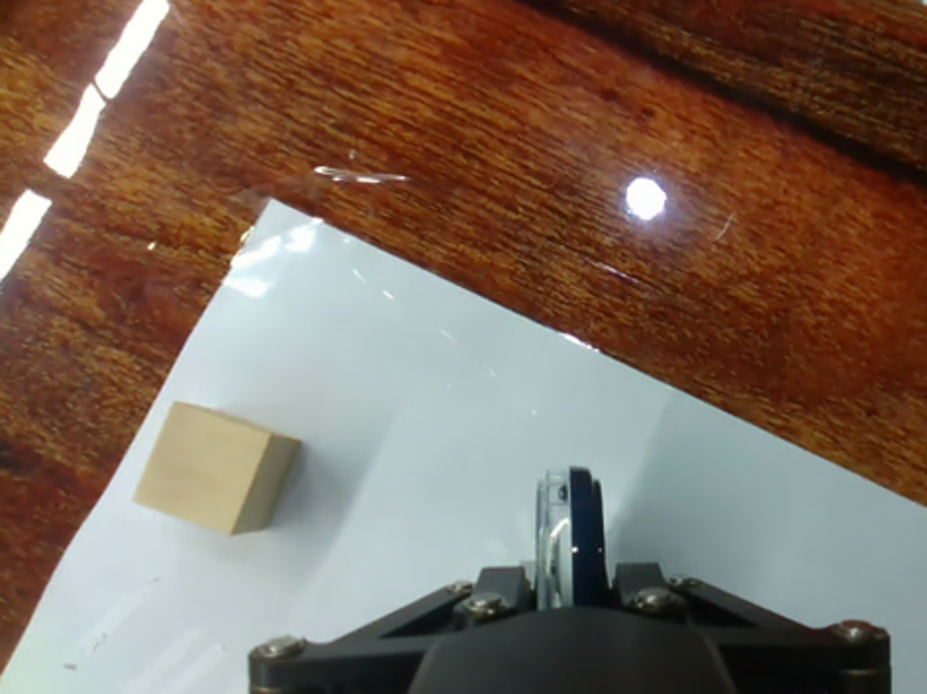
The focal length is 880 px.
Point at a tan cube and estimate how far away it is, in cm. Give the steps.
Location: (220, 461)
Edge pixels: (155, 448), (277, 495)
Size in the image = √((277 − 155)² + (495 − 448)²) = 131 px
Actual size ≈ 3.8 cm
Depth = focal length × actual size / size in the image = 880 × 3.8 / 131 = 25.5 cm
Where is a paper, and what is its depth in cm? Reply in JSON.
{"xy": [438, 398], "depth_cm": 28.6}
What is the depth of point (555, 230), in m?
0.297
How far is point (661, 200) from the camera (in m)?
0.300
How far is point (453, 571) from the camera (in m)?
0.277
